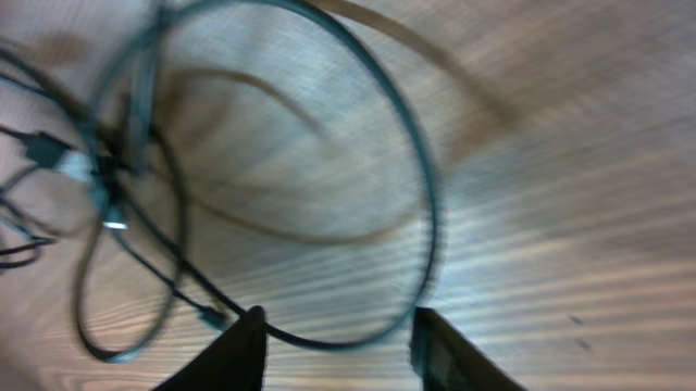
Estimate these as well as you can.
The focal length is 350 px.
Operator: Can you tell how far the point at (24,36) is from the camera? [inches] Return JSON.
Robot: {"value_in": 6.4}
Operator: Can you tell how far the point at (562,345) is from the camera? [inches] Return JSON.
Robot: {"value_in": 5.6}
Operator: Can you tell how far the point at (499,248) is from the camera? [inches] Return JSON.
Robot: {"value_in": 5.0}
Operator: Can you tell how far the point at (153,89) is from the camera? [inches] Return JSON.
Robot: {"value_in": 5.9}
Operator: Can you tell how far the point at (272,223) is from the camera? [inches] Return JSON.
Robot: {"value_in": 6.5}
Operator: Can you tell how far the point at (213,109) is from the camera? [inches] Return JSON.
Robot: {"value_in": 5.6}
